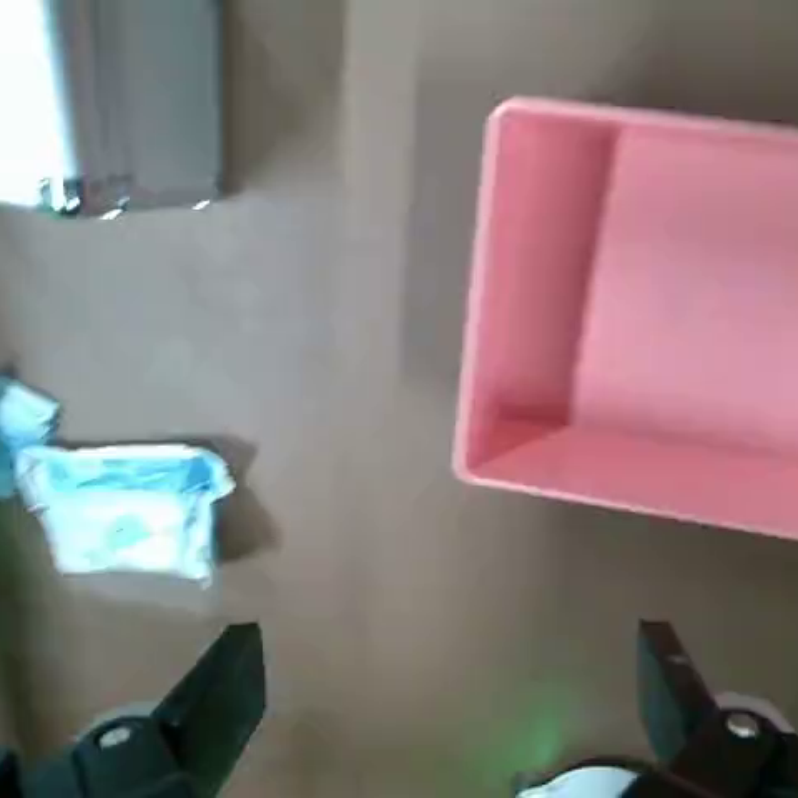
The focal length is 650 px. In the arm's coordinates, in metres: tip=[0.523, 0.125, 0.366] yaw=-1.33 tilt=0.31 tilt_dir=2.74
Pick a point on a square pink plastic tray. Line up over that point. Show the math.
Square pink plastic tray: at (742, 325)
Spot straight below the gripper: (568, 310)
Gap right in the picture ≈ 0.127 m
Gap up in the picture ≈ -0.008 m
Picture right, in the arm's axes = (cos(yaw), sin(yaw)) = (cos(-1.33), sin(-1.33)) = (0.238, -0.971)
Picture up, in the arm's axes = (-sin(yaw), cos(yaw)) = (0.971, 0.238)
Move = gap right × picture right + gap up × picture up = 0.127 × (0.238, -0.971) + (-0.008) × (0.971, 0.238) = (0.022, -0.125) m
Target = tip + move = (0.523, 0.125) + (0.022, -0.125) = (0.545, 0.000) m
Length of the move = √(0.022² + (-0.125)²) = 0.127 m
Lined up to begin with (within 0.02 m)? 0.127 ≥ 0.02, so no
